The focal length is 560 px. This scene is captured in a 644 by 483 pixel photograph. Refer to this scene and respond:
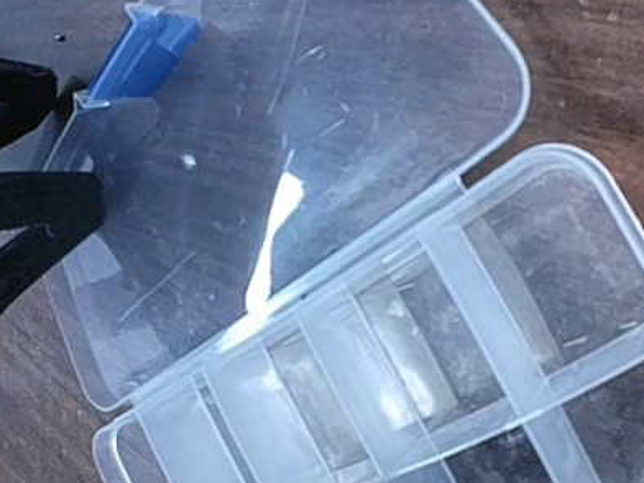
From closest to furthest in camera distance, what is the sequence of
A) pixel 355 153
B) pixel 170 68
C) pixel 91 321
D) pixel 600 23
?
pixel 600 23
pixel 355 153
pixel 170 68
pixel 91 321

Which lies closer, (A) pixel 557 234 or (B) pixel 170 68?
(A) pixel 557 234

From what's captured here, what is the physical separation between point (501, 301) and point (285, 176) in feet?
0.164

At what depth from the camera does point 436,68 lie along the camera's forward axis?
9.5cm

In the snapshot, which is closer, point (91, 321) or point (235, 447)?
point (235, 447)

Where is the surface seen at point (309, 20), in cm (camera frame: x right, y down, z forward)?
(-0.3, -4.5, 10.9)

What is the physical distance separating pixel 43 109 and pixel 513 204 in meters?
0.141

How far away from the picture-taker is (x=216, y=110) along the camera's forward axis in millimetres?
122

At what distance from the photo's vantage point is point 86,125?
0.488 feet

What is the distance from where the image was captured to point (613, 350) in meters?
0.081

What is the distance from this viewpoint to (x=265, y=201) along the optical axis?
116 mm

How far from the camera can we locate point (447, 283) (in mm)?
96

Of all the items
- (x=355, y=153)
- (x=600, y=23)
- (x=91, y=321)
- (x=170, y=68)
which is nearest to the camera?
(x=600, y=23)

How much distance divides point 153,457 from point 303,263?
7.4 centimetres

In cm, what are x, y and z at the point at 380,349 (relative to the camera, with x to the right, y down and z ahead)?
(1.1, 2.0, 10.3)

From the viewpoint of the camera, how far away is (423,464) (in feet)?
0.325

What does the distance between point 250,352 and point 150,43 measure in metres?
0.072

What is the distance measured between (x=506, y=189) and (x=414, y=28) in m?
0.034

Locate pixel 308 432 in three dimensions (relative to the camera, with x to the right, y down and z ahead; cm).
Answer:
(-0.3, 4.0, 11.2)

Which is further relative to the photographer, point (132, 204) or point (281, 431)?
point (132, 204)

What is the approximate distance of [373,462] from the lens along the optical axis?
10.4 cm

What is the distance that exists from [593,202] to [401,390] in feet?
0.159

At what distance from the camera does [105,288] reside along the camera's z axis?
0.146 meters
